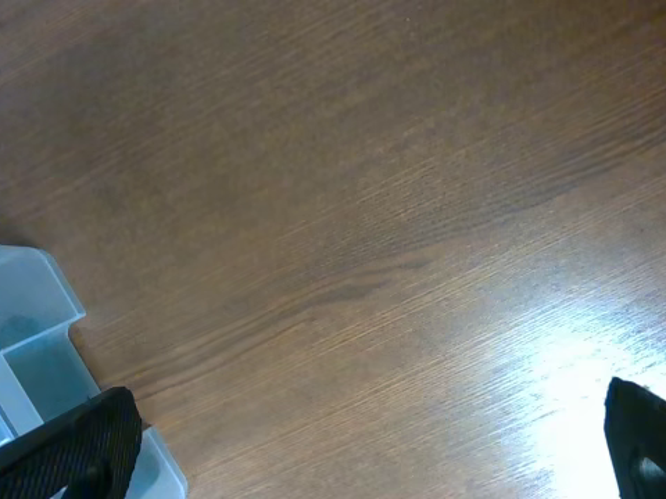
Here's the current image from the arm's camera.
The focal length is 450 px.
The surface at (502, 180): less than 20in from camera? True or false?
Answer: true
Is the camera more than 6in away from the surface at (290, 261)? True or false?
Answer: true
What distance separates the surface at (515, 114) from the camera?
Answer: 13.4in
Checking: how far is the surface at (197, 118) from my camera right now?
Answer: 13.8in
Tell me the distance between the surface at (396, 337) and the surface at (502, 180).
Answer: 5.8in
